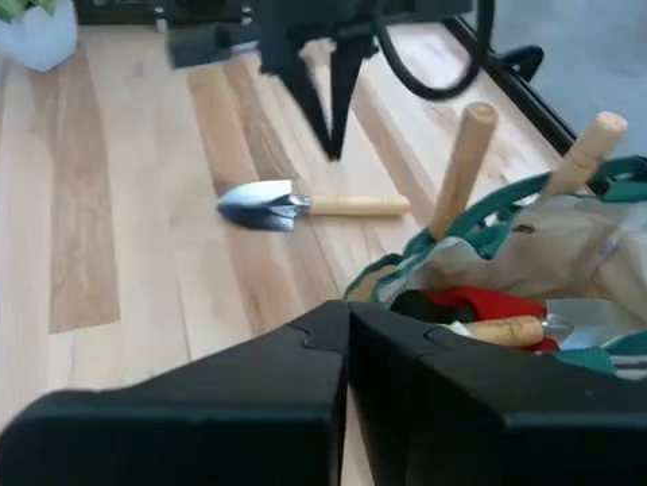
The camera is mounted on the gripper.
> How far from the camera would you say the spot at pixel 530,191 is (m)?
0.273 meters
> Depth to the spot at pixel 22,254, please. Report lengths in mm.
322 millimeters
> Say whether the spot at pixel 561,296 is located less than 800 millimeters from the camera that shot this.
yes
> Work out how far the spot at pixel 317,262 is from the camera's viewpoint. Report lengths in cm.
36.8 centimeters
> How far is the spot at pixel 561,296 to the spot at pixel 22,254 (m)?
0.412 meters
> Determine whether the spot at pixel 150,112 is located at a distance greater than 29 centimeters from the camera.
yes
